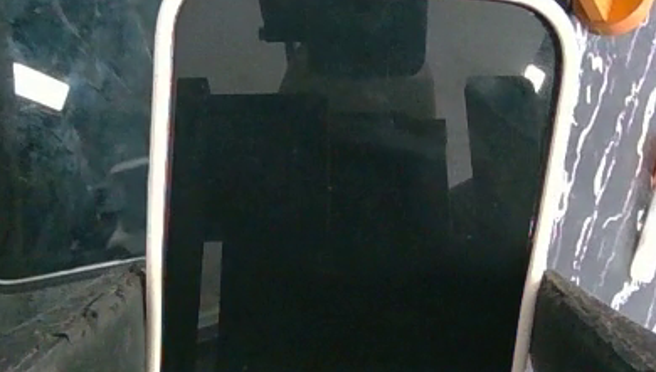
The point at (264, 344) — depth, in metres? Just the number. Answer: 0.14
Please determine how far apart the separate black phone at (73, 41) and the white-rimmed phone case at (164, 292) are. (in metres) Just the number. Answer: 0.09
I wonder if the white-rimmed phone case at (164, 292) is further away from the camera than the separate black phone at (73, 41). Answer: no
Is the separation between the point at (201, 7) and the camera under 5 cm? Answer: no
